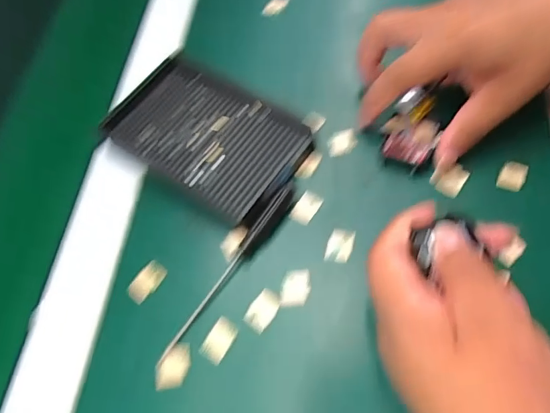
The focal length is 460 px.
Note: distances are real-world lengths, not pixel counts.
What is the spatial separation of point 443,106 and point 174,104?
0.20 metres

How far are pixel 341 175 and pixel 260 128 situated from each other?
0.07 meters

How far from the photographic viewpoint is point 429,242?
235 millimetres

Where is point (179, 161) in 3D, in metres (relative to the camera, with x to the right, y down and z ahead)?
(-0.067, -0.031, 0.331)

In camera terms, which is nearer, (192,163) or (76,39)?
(192,163)

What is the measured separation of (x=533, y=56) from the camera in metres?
0.28

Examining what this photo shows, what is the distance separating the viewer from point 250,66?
47.5 cm

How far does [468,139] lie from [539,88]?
0.179 feet

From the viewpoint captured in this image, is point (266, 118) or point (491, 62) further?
point (266, 118)

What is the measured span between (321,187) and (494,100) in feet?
0.42

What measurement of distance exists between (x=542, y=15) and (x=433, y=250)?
0.18 m

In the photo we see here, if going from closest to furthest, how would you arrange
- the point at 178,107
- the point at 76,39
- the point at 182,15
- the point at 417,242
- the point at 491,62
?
1. the point at 417,242
2. the point at 491,62
3. the point at 178,107
4. the point at 182,15
5. the point at 76,39

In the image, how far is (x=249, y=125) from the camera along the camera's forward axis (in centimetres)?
34.0

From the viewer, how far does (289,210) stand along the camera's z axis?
0.32 metres

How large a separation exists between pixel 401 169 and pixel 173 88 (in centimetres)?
18.5

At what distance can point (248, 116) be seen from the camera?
343mm

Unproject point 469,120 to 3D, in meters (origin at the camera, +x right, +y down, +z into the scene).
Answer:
(0.129, -0.057, 0.298)

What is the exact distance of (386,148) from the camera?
320 mm

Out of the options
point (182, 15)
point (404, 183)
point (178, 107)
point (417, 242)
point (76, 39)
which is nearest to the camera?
point (417, 242)

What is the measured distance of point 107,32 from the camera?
0.82 m

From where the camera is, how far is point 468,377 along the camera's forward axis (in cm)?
17.7

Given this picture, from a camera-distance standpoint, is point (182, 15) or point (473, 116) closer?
point (473, 116)

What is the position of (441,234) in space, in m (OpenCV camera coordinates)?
(0.086, 0.015, 0.234)
